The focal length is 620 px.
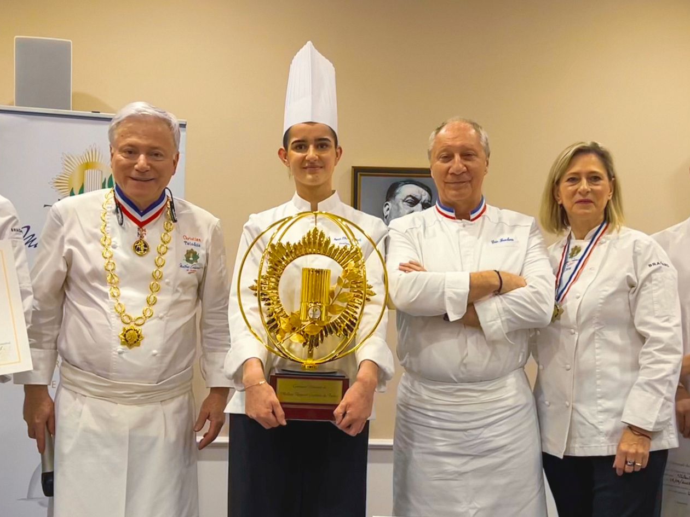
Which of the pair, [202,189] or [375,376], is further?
[202,189]

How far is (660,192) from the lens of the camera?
335cm

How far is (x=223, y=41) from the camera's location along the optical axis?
3.20m

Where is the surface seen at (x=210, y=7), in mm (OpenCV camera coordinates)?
(-695, -1297, 3202)

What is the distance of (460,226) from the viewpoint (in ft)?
6.54

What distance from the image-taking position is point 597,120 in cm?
335

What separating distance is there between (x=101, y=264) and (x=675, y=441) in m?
1.76

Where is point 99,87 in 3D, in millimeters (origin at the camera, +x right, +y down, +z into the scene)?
(-1248, -871, 3143)

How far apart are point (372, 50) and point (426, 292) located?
1.90 meters

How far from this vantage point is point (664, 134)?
3.36 meters

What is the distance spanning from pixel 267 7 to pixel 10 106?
1340mm

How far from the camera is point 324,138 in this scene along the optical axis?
1799 mm

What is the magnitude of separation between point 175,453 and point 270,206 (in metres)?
1.63

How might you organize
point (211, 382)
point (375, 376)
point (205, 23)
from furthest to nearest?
point (205, 23)
point (211, 382)
point (375, 376)

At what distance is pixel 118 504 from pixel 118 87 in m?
2.17

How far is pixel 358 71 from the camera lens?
3.25 metres

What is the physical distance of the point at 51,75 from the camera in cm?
288

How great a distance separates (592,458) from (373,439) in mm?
1571

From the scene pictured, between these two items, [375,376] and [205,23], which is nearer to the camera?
[375,376]

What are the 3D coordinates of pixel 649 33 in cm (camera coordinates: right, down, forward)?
(165, -122, 337)

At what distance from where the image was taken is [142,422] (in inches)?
70.0

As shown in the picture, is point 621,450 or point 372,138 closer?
point 621,450

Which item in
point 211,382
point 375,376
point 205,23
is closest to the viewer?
point 375,376
